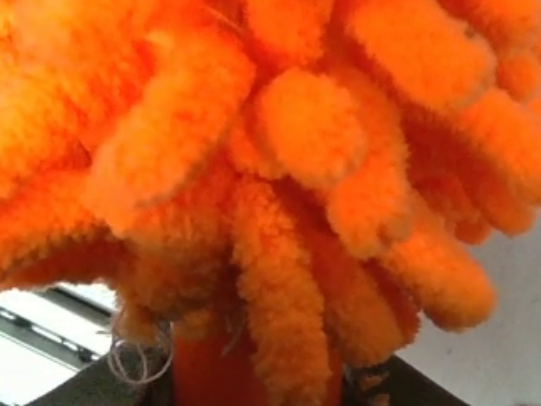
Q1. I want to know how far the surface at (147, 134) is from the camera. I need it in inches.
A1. It's 2.6in away.

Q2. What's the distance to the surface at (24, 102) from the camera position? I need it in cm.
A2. Maybe 6.5cm.

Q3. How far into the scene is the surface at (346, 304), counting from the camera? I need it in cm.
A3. Around 7.8cm.

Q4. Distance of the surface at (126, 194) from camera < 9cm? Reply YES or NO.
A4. YES

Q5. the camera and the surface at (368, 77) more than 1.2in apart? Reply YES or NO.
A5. YES

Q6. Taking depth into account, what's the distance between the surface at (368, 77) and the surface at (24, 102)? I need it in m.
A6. approx 0.036m

